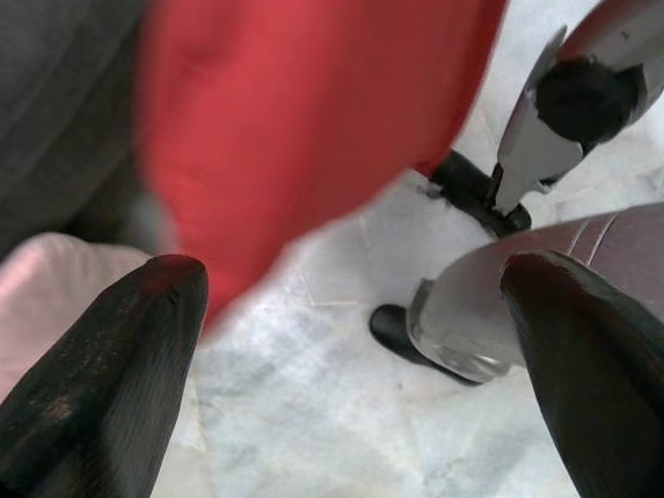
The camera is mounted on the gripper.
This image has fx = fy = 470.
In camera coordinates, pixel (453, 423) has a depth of 68.2 cm.
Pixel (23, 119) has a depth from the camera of 38.4 cm.
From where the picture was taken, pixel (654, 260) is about 18.6 cm away.
